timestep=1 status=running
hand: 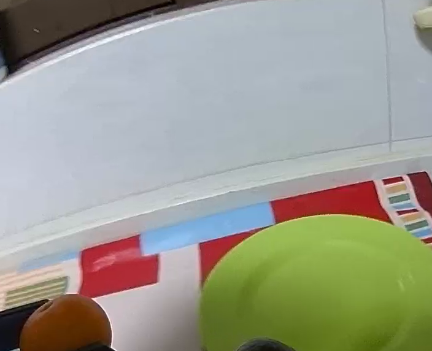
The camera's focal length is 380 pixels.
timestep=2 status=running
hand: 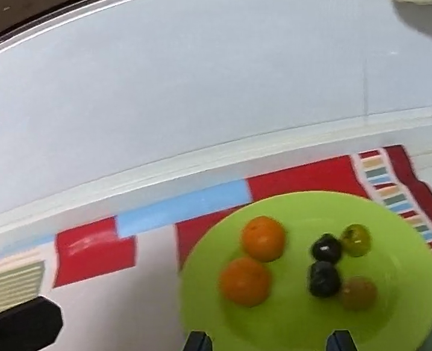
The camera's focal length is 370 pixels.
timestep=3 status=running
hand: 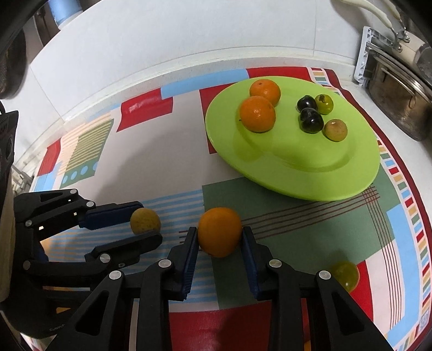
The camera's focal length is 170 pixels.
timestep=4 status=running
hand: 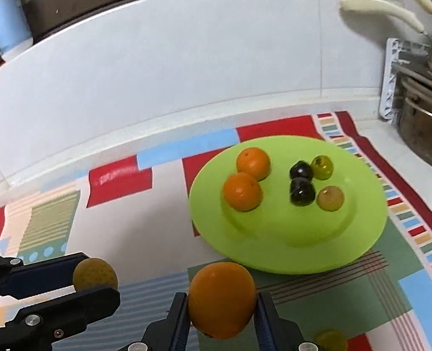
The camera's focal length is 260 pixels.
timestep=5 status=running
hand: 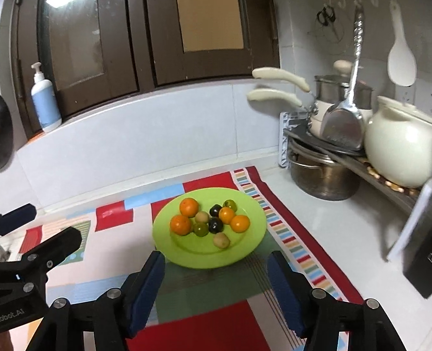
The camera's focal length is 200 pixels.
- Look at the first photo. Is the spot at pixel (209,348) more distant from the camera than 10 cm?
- Yes.
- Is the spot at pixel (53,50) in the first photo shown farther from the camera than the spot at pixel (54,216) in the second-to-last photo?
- Yes.
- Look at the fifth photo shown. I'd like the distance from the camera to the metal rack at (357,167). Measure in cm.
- 29.6 cm.
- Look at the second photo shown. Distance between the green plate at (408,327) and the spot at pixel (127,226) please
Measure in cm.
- 31.1 cm.
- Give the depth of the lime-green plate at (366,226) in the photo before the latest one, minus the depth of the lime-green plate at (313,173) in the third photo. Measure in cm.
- 8.5 cm.
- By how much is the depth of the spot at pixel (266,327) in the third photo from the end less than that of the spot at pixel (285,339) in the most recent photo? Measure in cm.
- 9.8 cm.
